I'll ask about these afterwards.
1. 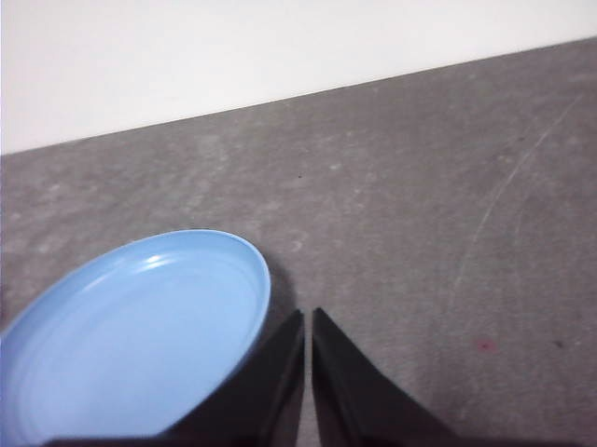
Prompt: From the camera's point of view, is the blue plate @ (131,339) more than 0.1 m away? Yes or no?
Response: Yes

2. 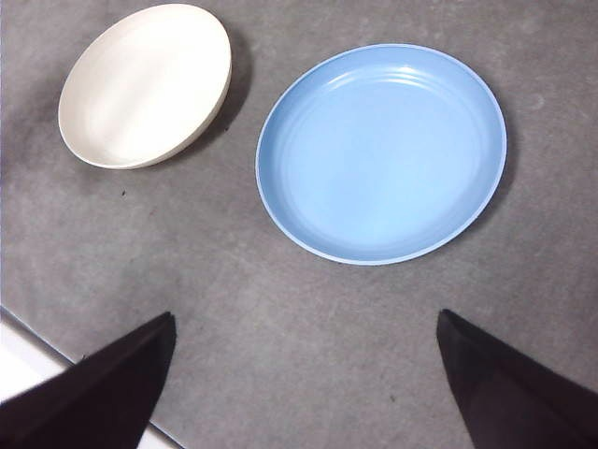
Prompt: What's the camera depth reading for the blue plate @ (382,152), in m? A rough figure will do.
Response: 0.36

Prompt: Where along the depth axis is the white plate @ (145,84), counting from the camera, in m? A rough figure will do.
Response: 0.46

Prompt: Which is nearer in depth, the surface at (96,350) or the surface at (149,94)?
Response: surface at (96,350)

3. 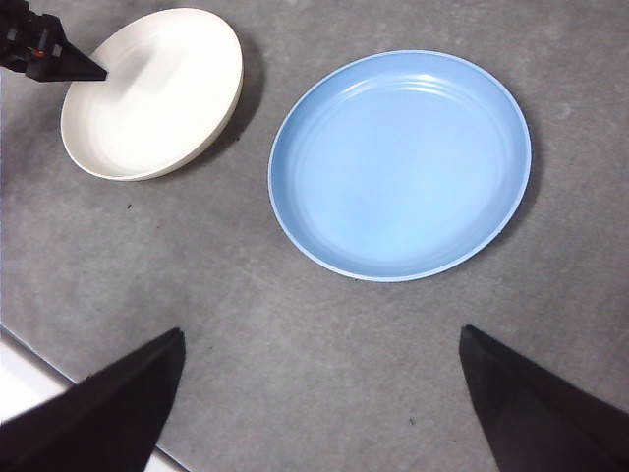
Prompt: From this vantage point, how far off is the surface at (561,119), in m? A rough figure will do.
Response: 0.34

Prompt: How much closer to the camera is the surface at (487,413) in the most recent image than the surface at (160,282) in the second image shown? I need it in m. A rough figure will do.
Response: 0.27

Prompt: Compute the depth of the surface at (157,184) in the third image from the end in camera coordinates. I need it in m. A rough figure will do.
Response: 0.53

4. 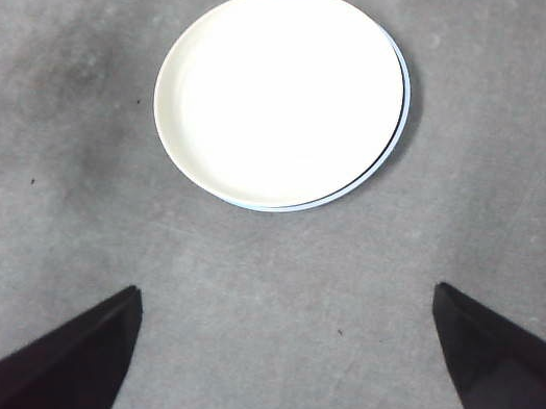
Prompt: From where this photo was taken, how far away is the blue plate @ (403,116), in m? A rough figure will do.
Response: 0.36

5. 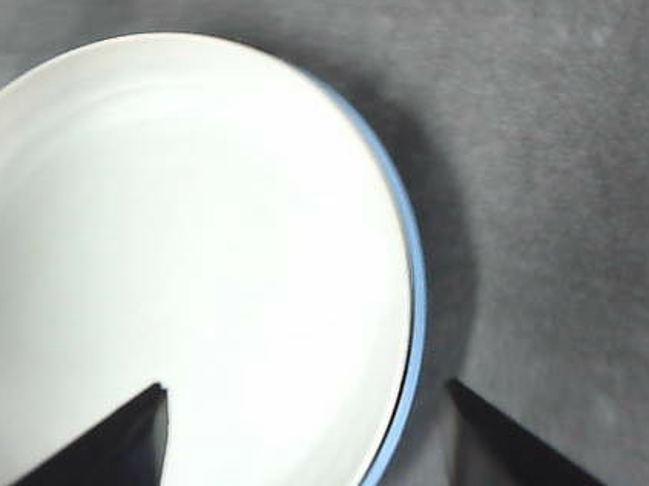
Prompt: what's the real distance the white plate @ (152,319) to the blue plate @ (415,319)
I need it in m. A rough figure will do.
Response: 0.11

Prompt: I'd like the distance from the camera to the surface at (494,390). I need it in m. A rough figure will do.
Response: 0.22

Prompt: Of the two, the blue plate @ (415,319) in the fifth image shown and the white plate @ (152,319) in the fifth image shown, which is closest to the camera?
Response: blue plate

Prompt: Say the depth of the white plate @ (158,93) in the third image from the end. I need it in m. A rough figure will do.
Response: 0.46

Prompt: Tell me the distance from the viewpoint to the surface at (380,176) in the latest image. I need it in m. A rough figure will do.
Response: 0.21

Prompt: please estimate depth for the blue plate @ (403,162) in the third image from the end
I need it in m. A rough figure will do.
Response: 0.36

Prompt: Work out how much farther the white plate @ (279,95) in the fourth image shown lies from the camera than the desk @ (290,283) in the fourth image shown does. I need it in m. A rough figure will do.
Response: 0.05

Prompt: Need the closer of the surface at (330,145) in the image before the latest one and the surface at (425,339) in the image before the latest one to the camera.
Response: surface at (425,339) in the image before the latest one

